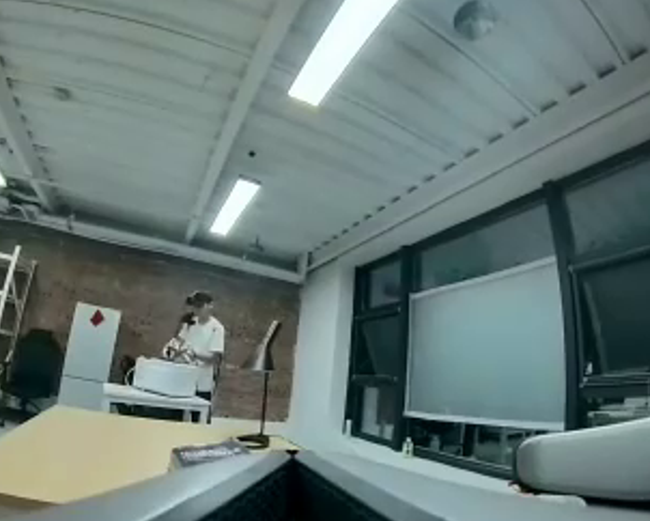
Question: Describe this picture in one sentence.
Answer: A tilted view of a room with bright ceiling lights, dark-framed windows, a pale tabletop with a lamp, and a person in a white top standing near a brown wall.

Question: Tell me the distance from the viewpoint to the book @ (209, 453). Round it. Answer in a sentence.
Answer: The book @ (209, 453) appears at a camera distance of 0.7 m.

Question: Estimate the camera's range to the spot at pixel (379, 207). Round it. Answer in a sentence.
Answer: Measured from the camera, the spot at pixel (379, 207) is 3.6 m away.

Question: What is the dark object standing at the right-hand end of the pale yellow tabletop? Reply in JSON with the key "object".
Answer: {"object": "desk lamp"}

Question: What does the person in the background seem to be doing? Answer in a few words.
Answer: Handling something at a white container

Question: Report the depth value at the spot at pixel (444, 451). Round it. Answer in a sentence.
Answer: The spot at pixel (444, 451) appears at a camera distance of 2.6 m.

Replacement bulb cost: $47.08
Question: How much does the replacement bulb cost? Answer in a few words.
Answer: $47.08

